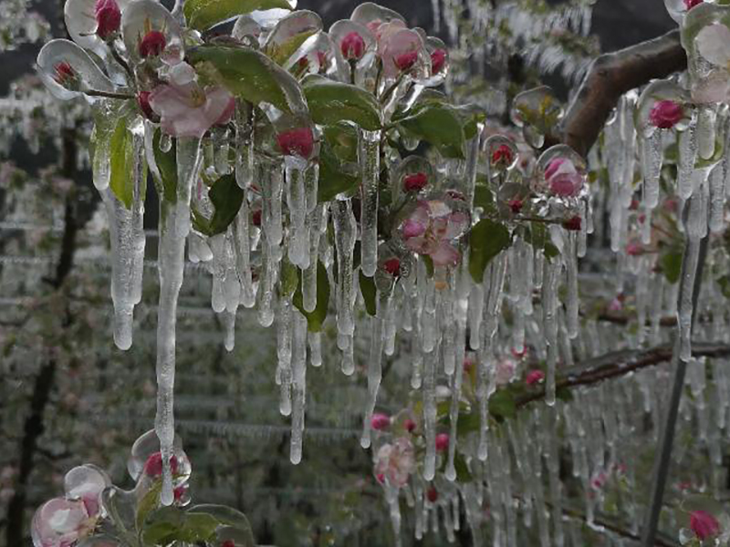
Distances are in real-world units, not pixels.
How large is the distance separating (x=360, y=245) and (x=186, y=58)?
0.16m

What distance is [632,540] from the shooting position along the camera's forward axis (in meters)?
1.09

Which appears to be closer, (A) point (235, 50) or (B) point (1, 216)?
(A) point (235, 50)

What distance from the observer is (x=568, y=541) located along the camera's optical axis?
7.14 ft

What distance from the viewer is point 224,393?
10.3 ft

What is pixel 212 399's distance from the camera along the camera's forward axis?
3106 millimetres

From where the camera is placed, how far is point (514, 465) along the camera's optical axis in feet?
7.24

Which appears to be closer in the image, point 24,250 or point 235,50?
point 235,50

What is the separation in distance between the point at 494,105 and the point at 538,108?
1746mm

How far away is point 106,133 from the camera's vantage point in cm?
45

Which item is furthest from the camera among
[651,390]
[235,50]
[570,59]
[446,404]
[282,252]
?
[570,59]

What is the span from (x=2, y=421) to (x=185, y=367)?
576mm

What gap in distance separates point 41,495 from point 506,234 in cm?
266

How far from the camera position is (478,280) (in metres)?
0.60

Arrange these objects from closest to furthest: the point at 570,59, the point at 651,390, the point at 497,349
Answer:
the point at 497,349 < the point at 651,390 < the point at 570,59

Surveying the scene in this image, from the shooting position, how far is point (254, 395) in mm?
3127

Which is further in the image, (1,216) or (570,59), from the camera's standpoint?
(1,216)

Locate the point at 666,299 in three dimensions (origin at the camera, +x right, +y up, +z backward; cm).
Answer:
(46, -4, -142)

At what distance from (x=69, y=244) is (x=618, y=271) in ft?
5.50

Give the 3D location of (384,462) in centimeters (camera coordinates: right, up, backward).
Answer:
(2, -23, -112)

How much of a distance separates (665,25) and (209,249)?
5.39 ft

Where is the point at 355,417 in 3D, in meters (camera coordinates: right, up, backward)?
(-0.03, -0.46, -3.04)

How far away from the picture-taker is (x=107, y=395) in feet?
9.65
